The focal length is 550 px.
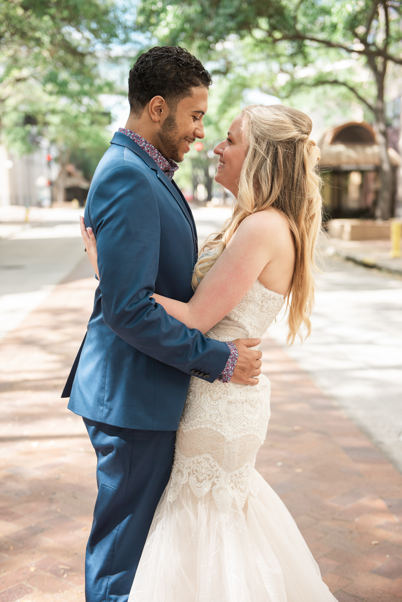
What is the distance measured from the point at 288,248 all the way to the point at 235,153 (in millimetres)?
437

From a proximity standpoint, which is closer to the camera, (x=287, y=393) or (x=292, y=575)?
(x=292, y=575)

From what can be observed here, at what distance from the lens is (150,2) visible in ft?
48.4

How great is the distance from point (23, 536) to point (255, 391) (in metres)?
1.84

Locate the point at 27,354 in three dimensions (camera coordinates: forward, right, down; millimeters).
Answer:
(6910, -2175, 667)

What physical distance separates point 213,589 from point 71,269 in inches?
523

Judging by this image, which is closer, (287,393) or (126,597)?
(126,597)

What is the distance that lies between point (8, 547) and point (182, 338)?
2.00m

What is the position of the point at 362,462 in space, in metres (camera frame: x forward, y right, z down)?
(4.13, 1.21, 1.21)

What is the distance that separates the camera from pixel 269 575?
6.89 ft

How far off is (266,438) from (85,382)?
9.68 ft

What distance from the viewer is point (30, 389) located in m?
5.62

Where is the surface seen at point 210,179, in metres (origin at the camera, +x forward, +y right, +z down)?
(67.62, 1.19, -14.83)

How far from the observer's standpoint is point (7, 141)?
124ft

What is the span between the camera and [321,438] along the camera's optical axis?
178 inches

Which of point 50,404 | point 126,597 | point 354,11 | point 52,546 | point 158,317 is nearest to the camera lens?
point 158,317

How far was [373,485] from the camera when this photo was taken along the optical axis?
3.79 metres

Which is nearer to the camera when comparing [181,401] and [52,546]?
[181,401]

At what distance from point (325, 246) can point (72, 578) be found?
2.07 meters

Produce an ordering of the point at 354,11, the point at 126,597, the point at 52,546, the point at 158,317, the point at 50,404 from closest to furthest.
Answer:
the point at 158,317
the point at 126,597
the point at 52,546
the point at 50,404
the point at 354,11

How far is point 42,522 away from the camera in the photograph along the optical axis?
328 centimetres

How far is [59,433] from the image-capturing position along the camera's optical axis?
459 centimetres

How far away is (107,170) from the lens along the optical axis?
1.78 m
